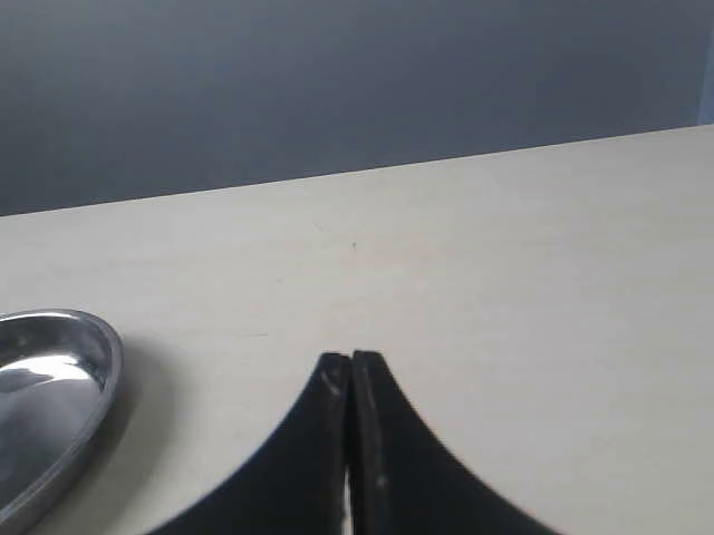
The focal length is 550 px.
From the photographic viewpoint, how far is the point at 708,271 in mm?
387

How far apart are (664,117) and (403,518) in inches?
37.42

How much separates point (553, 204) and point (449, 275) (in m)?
0.139

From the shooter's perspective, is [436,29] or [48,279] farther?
[436,29]

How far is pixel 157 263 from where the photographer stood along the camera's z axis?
1.700 ft

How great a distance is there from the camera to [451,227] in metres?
0.486

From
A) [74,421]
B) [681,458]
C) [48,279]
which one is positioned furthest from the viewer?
[48,279]

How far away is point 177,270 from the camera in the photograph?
1.644 feet

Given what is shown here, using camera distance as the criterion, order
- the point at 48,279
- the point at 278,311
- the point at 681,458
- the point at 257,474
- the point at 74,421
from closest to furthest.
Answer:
the point at 257,474
the point at 681,458
the point at 74,421
the point at 278,311
the point at 48,279

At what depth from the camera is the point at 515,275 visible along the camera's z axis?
413 millimetres

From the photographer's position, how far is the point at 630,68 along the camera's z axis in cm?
81.5

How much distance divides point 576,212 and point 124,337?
1.262 ft

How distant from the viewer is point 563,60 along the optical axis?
82.0 cm

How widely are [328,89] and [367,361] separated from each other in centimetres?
78.1

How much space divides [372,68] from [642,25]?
38.4 centimetres

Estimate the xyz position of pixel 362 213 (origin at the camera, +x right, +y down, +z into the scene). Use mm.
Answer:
(6, -31, 536)

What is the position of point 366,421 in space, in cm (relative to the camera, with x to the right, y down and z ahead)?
(0.2, 2.8, 8.8)

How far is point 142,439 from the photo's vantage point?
33.6cm

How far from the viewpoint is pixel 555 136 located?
0.894 meters

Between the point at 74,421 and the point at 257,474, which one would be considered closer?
the point at 257,474

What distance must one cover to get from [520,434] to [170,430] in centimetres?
20.7

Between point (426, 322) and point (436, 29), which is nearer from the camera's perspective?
point (426, 322)

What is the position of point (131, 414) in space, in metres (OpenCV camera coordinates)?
(-0.144, 0.108, 0.356)
